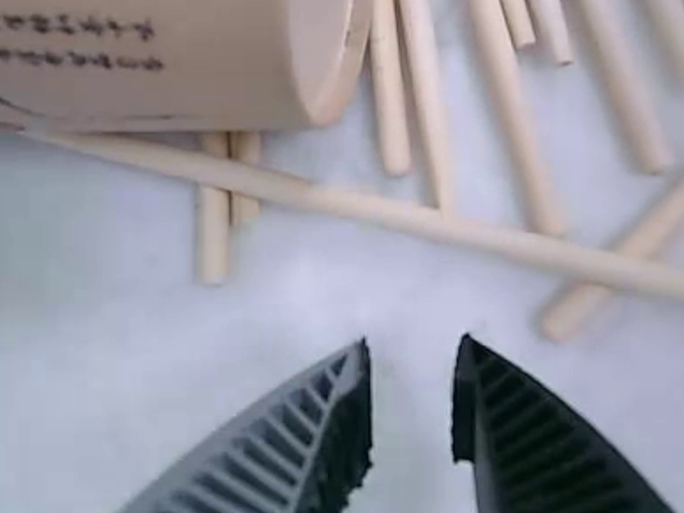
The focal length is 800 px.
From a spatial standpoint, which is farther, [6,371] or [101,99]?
[6,371]

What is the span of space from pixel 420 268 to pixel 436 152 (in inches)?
1.00

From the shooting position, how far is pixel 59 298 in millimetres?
182

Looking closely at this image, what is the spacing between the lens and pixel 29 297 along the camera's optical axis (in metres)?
0.18

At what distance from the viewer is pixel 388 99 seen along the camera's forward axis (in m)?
0.17

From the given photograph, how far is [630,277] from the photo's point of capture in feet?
0.52

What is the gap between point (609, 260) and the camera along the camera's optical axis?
0.528 ft

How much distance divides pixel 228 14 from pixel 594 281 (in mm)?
93

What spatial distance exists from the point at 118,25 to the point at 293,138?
0.220 feet

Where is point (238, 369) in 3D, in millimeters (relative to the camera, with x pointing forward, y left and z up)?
(177, 22, -24)

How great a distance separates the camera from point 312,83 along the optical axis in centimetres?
13.8

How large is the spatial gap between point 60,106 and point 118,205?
5.5cm

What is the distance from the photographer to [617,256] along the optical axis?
0.525 feet

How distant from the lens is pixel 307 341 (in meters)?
0.17

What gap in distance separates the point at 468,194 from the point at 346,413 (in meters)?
0.07

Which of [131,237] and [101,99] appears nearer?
[101,99]

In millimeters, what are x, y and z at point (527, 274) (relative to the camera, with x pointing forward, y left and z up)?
(168, -39, -4)

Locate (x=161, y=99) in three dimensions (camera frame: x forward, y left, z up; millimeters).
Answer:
(124, 28, 24)

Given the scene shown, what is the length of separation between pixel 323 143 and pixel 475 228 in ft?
0.12

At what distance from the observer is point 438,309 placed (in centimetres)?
17.1
